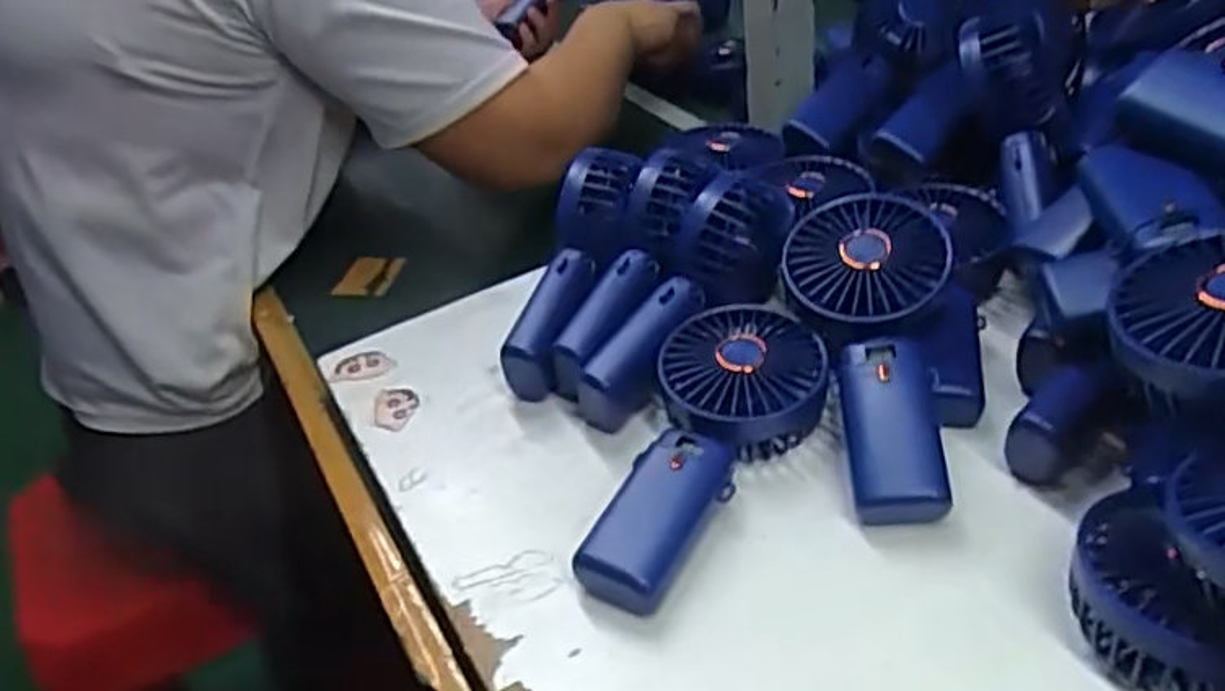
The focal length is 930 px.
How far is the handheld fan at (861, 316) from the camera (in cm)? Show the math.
Edges: (866, 192), (866, 524)
Physical size ≈ 16.9 cm
Size in the image = 524 − 192 = 332 px
Depth = focal length × physical size ÷ size in the image = 930 × 16.9 ÷ 332 = 47.3 cm
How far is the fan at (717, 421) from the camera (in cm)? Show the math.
Edges: (769, 308), (640, 616)
Physical size ≈ 16.7 cm
Size in the image = √((769 − 640)² + (616 − 308)²) = 334 px
Depth = focal length × physical size ÷ size in the image = 930 × 16.7 ÷ 334 = 46.5 cm
